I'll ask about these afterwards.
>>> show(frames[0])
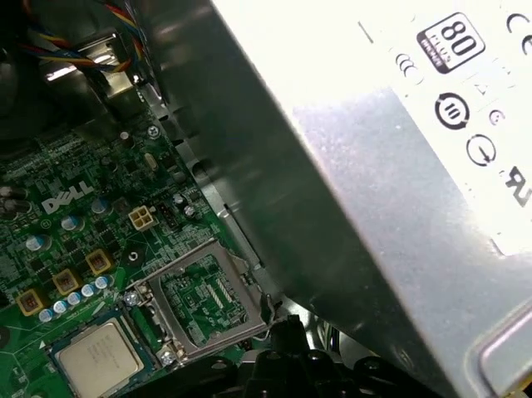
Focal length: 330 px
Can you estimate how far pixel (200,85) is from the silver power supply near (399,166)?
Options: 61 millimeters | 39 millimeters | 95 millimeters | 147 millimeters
61 millimeters
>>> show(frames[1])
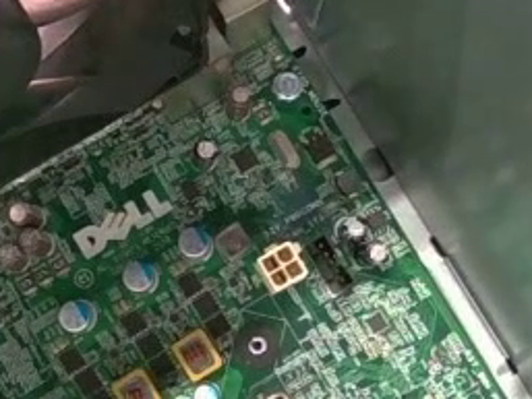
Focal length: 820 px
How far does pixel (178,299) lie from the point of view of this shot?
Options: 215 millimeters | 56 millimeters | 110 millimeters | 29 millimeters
215 millimeters
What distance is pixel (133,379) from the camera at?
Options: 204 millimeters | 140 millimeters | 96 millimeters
204 millimeters
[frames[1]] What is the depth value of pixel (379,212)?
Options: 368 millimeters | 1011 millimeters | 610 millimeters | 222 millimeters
222 millimeters
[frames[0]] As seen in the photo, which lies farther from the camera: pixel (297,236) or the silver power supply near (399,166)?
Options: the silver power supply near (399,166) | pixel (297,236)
pixel (297,236)
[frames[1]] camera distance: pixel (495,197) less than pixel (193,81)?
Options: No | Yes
Yes
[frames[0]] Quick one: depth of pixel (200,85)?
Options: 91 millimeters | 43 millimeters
91 millimeters
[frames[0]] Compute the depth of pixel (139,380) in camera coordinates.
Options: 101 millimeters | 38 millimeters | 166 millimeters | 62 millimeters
166 millimeters
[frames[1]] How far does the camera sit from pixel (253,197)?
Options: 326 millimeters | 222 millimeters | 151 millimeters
222 millimeters
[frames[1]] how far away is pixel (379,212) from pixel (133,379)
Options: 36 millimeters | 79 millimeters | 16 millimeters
79 millimeters
